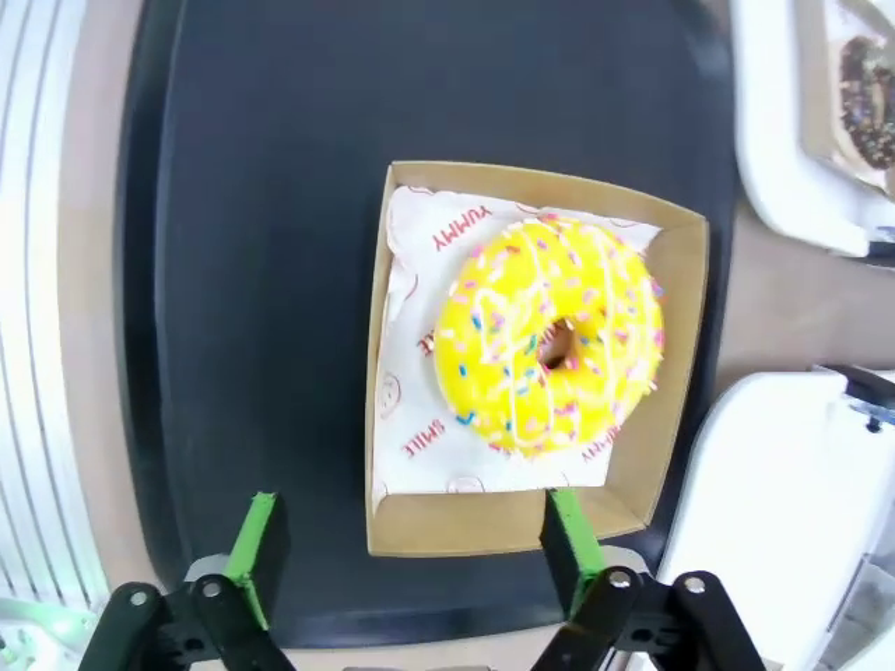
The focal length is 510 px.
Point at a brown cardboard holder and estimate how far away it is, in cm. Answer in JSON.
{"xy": [411, 524], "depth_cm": 19.7}
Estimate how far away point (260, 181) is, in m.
0.173
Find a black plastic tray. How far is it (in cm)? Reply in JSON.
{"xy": [271, 111], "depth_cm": 16.8}
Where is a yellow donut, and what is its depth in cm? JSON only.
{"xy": [551, 271], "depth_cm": 16.8}
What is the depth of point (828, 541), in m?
0.324
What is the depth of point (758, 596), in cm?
30.4
